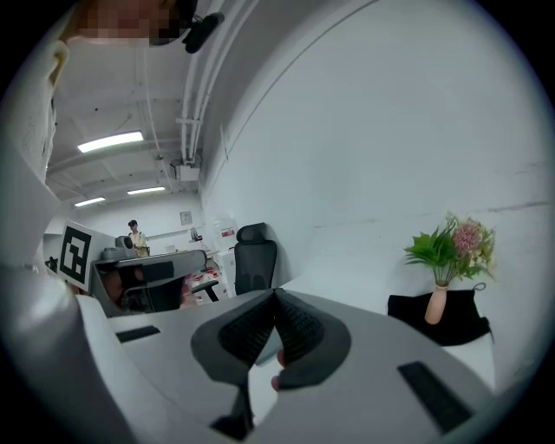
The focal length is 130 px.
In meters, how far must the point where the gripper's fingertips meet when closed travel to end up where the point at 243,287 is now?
1.166

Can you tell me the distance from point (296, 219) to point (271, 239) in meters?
0.333

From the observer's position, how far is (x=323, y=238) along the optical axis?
2.149 ft

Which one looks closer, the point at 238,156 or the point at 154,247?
the point at 238,156

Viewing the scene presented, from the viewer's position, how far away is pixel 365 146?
40.6cm

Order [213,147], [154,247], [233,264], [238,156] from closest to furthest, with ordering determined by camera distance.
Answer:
[238,156], [233,264], [213,147], [154,247]

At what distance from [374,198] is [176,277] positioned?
594mm

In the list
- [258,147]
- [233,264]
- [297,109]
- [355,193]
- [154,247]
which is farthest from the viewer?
[154,247]

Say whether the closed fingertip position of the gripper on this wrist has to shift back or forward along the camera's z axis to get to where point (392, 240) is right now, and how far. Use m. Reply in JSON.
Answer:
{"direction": "forward", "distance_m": 0.285}

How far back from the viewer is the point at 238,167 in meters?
1.359

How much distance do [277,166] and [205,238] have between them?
13.839 ft

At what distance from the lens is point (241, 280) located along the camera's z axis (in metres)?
1.143

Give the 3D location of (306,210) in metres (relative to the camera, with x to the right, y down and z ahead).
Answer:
(0.167, -0.080, 0.717)

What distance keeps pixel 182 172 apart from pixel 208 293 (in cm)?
301.2

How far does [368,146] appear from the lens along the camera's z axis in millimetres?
397

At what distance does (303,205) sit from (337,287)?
0.462 metres

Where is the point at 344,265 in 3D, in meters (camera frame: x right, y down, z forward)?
(0.325, 0.196, 0.571)

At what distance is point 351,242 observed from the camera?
53.1 cm

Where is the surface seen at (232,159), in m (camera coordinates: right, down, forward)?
(-0.526, -0.783, 1.450)

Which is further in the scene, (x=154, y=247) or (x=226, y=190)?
(x=154, y=247)

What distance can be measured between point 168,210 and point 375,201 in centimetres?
565.4

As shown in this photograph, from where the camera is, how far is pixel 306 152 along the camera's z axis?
2.097 feet

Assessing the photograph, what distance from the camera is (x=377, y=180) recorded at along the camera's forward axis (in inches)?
15.87

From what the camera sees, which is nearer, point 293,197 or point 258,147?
point 293,197

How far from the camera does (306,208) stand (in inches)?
28.14

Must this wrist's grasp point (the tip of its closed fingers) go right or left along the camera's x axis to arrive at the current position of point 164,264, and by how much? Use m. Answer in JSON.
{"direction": "left", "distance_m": 0.111}

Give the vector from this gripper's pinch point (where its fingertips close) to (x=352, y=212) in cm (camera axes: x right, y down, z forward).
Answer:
(32.9, -10.7, 40.3)
